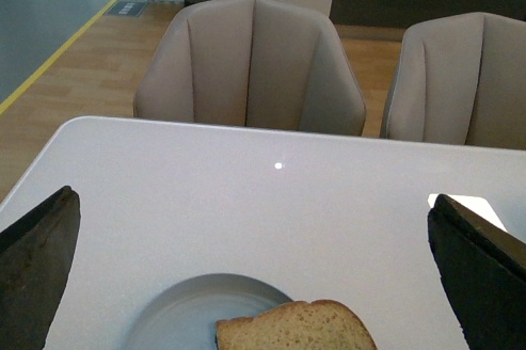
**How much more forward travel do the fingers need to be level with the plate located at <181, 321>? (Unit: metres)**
0.201 metres.

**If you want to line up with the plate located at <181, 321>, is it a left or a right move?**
Left.

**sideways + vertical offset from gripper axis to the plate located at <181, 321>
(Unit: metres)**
Left 0.041 metres, then down 0.344 metres.

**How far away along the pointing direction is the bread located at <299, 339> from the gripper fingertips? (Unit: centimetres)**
16.0 centimetres.

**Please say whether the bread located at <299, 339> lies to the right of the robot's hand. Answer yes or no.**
Yes.

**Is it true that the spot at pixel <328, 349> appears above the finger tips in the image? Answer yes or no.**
No.

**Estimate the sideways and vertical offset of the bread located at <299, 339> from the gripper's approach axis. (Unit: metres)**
Right 0.073 metres, then down 0.312 metres.

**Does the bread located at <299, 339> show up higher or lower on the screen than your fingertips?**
Lower.

